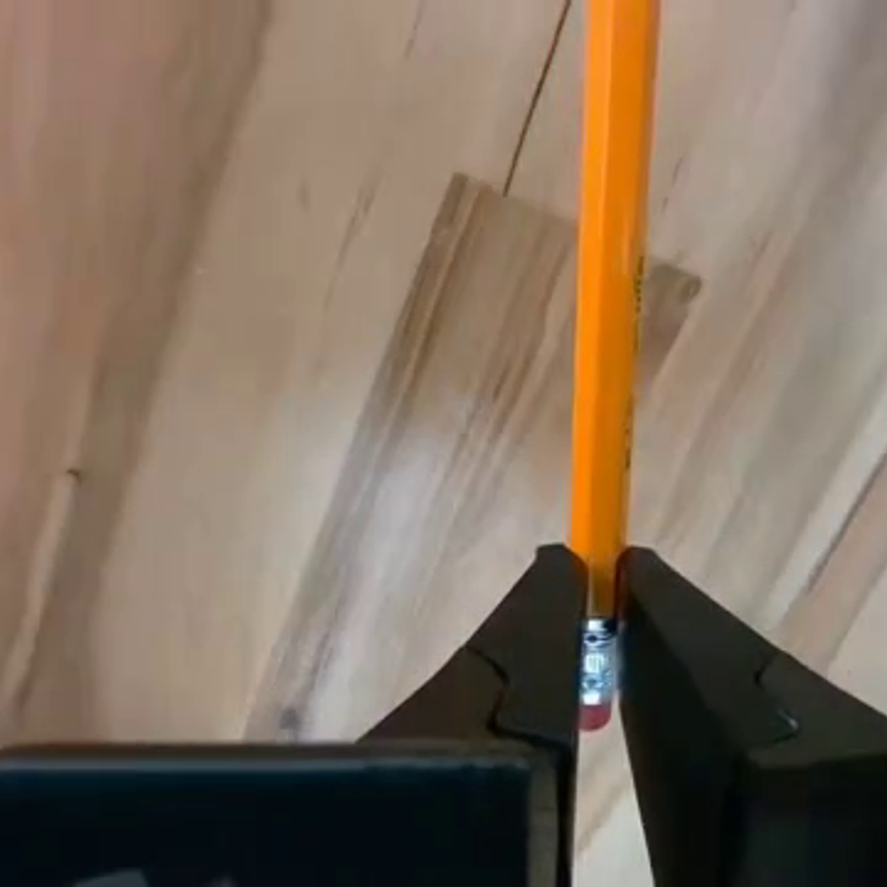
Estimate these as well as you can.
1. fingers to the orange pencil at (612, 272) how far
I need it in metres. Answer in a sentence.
Right now, the orange pencil at (612, 272) is 0.044 metres from the gripper tips.
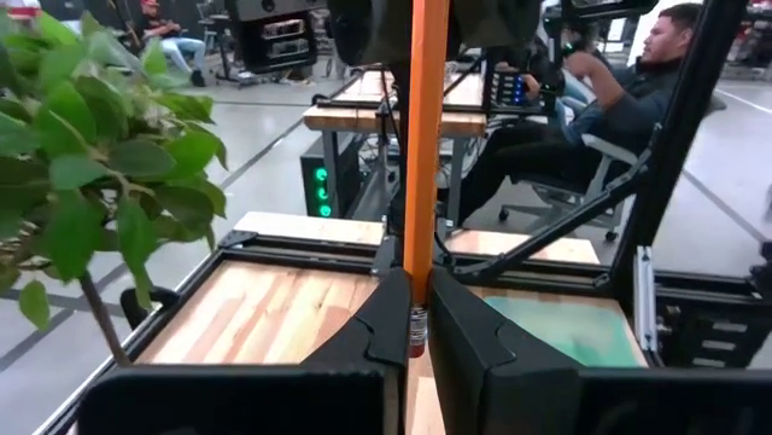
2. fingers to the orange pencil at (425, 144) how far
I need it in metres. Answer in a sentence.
Right now, the orange pencil at (425, 144) is 0.041 metres from the gripper tips.
